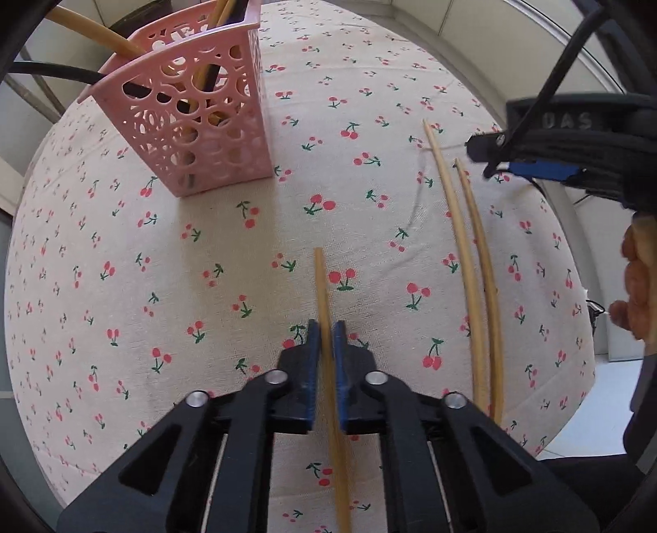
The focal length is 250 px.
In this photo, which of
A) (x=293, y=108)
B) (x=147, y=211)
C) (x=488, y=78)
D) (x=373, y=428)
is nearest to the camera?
(x=373, y=428)

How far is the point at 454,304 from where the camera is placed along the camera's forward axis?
0.446 feet

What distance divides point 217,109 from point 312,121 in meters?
0.094

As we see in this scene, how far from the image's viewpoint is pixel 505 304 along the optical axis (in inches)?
5.42

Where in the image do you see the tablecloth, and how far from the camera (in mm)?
(123, 328), 119 mm

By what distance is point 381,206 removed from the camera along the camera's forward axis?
0.148m

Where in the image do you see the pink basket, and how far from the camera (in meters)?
(197,123), 0.091 meters

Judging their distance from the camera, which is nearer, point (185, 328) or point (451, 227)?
point (185, 328)

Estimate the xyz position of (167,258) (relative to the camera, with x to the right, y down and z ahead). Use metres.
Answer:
(-0.098, -0.006, 0.133)

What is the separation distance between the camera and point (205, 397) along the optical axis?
0.064 metres

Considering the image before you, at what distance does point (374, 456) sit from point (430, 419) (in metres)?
0.076

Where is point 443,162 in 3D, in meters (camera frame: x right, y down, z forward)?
(0.083, -0.076, 0.159)

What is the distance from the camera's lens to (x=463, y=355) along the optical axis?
128mm

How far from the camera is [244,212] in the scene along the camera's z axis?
142 mm

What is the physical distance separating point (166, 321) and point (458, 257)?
18.1 centimetres

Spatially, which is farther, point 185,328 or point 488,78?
point 488,78

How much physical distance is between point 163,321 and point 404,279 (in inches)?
5.59

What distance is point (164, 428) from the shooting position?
49 mm

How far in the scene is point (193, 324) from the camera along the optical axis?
0.408 ft
